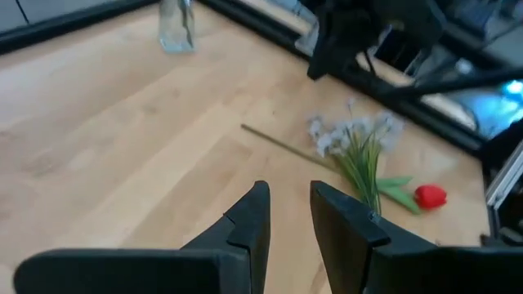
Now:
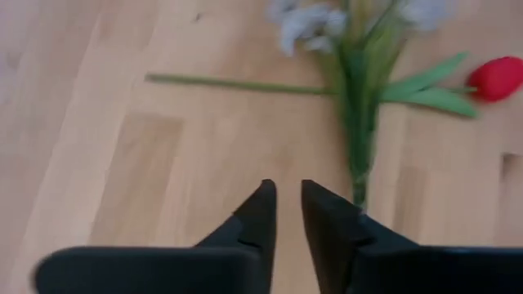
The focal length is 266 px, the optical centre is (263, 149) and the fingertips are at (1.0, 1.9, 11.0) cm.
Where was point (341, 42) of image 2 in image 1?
[349, 151]
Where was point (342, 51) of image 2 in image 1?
[350, 155]
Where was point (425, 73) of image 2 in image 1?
[391, 179]
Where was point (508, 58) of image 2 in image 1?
[433, 185]
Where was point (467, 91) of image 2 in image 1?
[414, 197]
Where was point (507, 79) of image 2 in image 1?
[434, 195]
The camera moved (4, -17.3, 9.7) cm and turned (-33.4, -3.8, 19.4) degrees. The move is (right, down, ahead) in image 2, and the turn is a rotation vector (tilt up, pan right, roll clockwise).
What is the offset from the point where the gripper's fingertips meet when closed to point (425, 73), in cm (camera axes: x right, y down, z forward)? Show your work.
Same point in image 1: (391, 179)
Lens distortion: small
Corrected for the turn = (391, 179) rotated by (33.4, 3.8, -19.4) degrees = (412, -47)
Shift in y = -47 - 73 = -120 px
Pixels from centre = -47 - 149 = -196 px
Depth = (focal length · move down - pixels from centre · move ahead) / shift = (266 · (-17.3) - (-196) · 9.7) / (-120) = (-4601.8 - (-1901.2)) / (-120) = -2700.6 / (-120) = 22.5 cm
Right of the camera ≈ 13.9 cm
Down from the camera ≈ -6.6 cm
Offset = (right, down, depth) - fingertips = (13.9, -6.6, 22.5) - (1.0, 1.9, 11.0) = (12.9, -8.5, 11.5) cm
Between the fingers? no
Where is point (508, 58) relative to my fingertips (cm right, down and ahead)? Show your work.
Same point in image 1: (433, 185)
Lens distortion: small
Corrected for the turn = (433, 185) rotated by (33.4, 3.8, -19.4) degrees = (466, -60)
Shift in y = -60 - 58 = -118 px
Pixels from centre = -60 - 149 = -209 px
Depth = (focal length · move down - pixels from centre · move ahead) / shift = (266 · (-17.3) - (-209) · 9.7) / (-118) = (-4601.8 - (-2027.3)) / (-118) = -2574.5 / (-118) = 21.8 cm
Right of the camera ≈ 20.4 cm
Down from the camera ≈ -7.6 cm
Offset = (right, down, depth) - fingertips = (20.4, -7.6, 21.8) - (1.0, 1.9, 11.0) = (19.4, -9.5, 10.8) cm
Between the fingers? no
